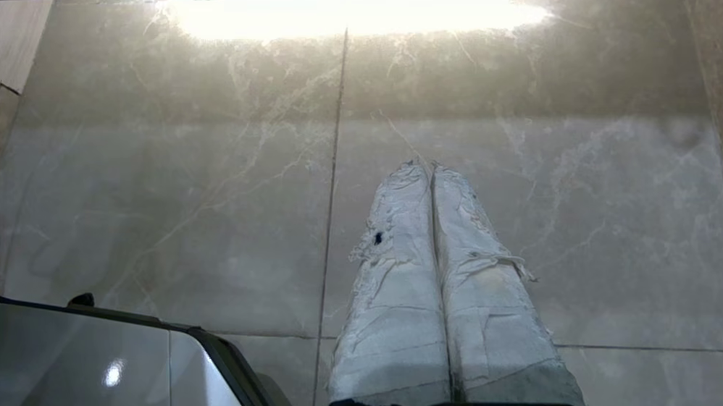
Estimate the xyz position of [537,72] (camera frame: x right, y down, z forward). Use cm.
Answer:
(24.0, -17.8, 62.2)

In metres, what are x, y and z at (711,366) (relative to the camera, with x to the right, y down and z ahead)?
(0.370, 0.173, 0.466)

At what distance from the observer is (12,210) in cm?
66.8

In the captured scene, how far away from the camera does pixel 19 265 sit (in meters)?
0.631

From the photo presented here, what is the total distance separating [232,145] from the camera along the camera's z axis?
0.636 m

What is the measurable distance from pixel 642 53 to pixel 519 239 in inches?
12.98

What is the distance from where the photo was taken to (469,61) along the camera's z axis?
63.6 cm

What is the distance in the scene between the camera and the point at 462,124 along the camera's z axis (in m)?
0.597

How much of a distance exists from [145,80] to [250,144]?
8.34 inches

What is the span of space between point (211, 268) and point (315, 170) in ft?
0.568

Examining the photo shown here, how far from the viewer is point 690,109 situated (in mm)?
578

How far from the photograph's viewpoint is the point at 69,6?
0.799 m

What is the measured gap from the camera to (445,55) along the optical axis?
64.4 cm

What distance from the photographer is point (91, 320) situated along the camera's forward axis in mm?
361

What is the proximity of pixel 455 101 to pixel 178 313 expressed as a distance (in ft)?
1.420

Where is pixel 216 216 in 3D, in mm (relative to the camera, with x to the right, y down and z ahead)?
(-180, 18, 602)

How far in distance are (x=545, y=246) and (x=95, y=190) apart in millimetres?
590

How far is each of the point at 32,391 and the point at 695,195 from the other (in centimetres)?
67.8
